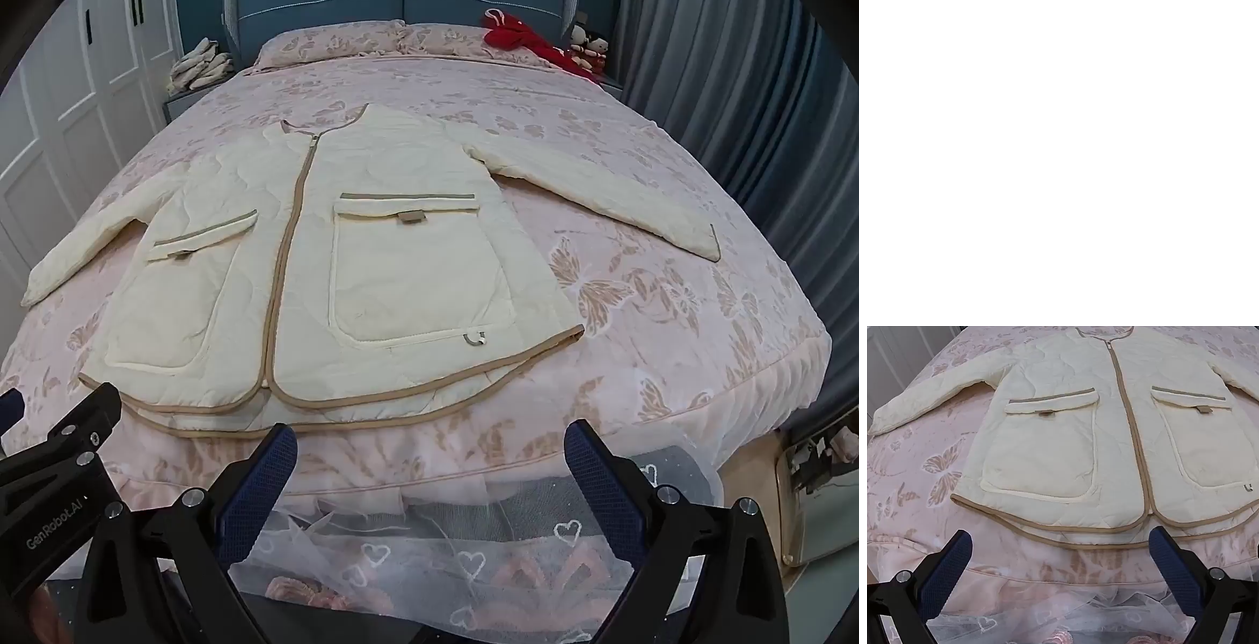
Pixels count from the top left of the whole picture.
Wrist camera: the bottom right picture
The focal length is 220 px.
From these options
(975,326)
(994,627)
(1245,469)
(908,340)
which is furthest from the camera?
(908,340)

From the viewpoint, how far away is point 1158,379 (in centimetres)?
35.9

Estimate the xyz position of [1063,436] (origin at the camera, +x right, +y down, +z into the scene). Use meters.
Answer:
(0.001, -0.068, 0.299)

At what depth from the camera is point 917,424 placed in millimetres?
406

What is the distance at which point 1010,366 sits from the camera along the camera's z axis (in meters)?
0.42

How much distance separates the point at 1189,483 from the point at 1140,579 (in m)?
0.13

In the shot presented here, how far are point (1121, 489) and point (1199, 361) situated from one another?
39.4 centimetres

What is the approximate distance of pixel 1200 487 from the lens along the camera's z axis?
23.7 cm

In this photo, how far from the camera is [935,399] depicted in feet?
1.34

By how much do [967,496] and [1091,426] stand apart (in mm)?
199

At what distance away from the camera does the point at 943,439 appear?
36.8cm

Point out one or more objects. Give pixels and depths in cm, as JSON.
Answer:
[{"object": "cream quilted jacket", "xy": [1066, 433], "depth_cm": 30.0}]

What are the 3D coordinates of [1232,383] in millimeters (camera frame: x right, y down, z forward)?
(385, -215, 338)

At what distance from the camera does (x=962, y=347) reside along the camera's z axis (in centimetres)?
61.3

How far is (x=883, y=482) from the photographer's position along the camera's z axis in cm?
32.8

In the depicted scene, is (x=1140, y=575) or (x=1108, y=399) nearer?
(x=1140, y=575)

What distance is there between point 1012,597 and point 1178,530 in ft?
0.69

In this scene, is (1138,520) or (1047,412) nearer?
(1138,520)
